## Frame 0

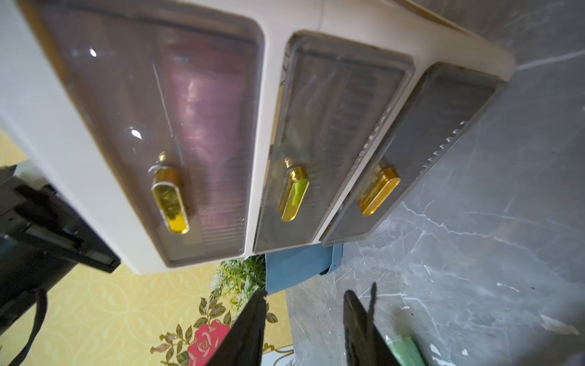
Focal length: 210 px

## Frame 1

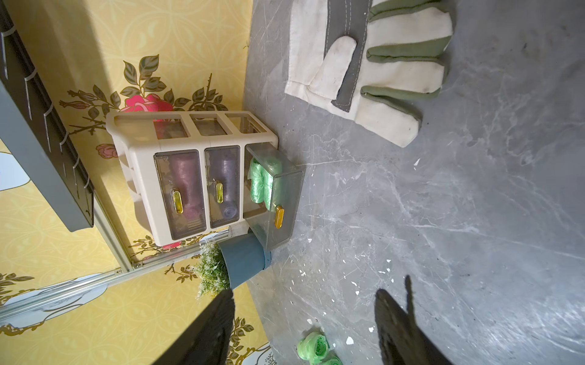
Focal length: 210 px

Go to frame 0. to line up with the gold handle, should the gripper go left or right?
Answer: Right
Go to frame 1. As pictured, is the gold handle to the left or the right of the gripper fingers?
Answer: Left
